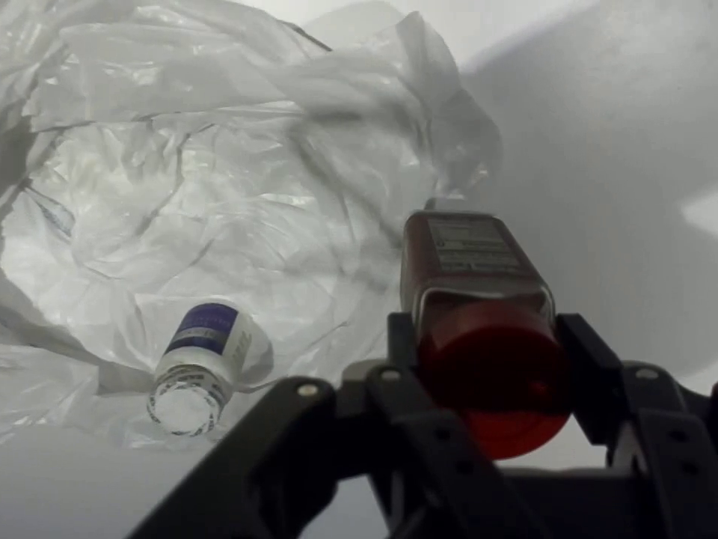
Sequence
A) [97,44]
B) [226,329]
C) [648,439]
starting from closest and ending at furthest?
[648,439] < [97,44] < [226,329]

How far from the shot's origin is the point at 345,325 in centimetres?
36.1

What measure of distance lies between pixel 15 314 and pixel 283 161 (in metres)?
0.20

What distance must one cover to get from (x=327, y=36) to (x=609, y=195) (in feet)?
0.62

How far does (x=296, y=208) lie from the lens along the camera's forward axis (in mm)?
331

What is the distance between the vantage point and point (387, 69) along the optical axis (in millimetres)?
300

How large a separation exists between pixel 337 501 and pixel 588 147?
0.34 metres

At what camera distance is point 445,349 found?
14.0cm

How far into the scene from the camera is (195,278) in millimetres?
355

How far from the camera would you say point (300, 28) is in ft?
0.95

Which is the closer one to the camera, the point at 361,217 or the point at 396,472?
the point at 396,472

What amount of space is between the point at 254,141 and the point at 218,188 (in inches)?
1.47

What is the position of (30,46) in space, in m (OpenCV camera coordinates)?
(-0.149, -0.102, 0.259)

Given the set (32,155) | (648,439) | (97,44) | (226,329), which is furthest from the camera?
(226,329)

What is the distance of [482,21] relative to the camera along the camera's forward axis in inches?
11.25

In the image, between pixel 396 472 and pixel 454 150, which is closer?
pixel 396 472

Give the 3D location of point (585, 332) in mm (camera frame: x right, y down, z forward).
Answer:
(62, 17, 148)

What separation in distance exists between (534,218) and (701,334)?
6.28 inches

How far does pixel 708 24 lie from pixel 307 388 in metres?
0.30

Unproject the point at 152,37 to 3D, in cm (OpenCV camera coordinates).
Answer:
(-9.8, -11.0, 26.6)

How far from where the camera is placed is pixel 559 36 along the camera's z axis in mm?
287

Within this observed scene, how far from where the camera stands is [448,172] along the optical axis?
0.31 m

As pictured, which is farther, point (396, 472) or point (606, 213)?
point (606, 213)
